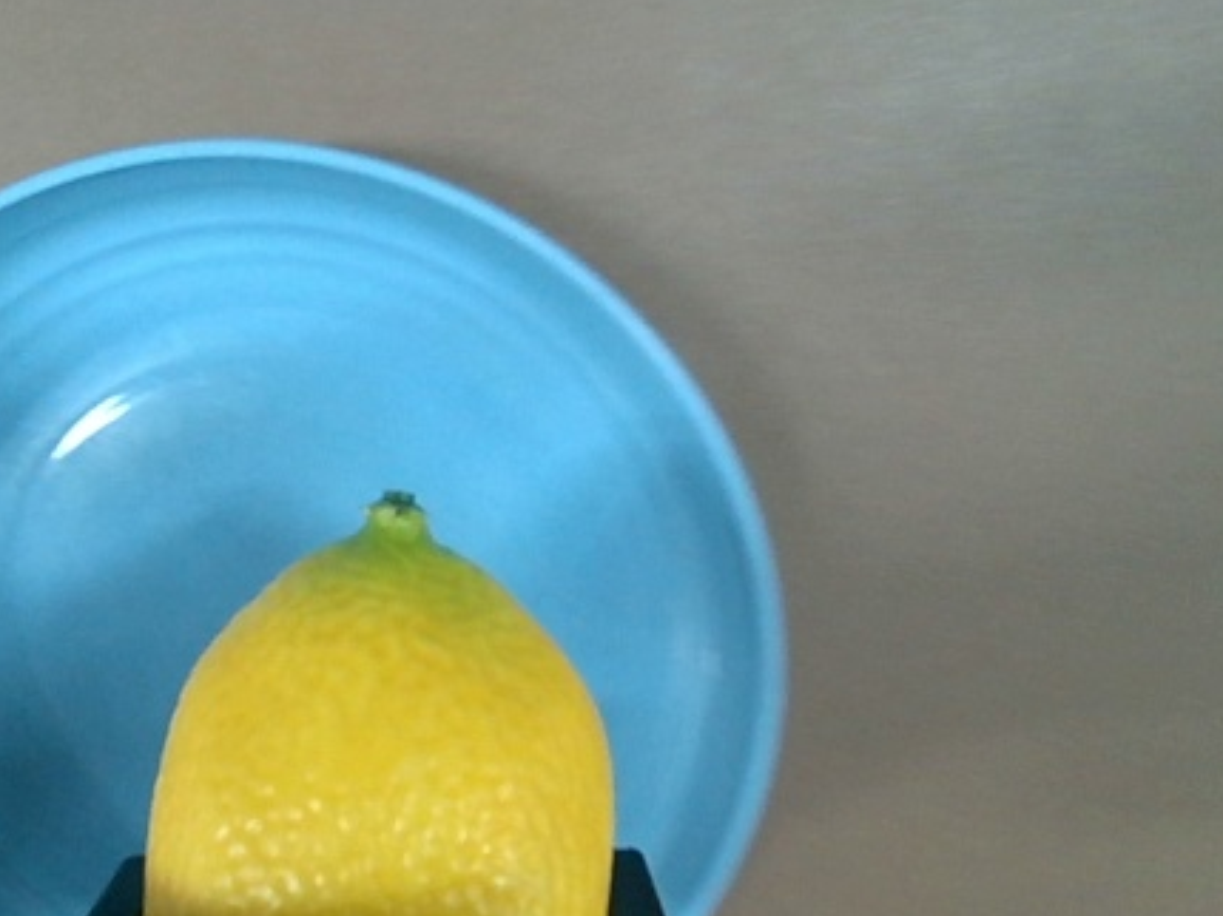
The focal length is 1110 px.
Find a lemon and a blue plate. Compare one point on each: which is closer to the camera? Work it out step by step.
Lemon: at (382, 846), depth ~ 11.5 cm
Blue plate: at (27, 519), depth ~ 21.8 cm
Compare the depths: 11.5 < 21.8
Answer: lemon
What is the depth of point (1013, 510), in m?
0.217
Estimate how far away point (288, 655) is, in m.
0.129
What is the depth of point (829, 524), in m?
0.220
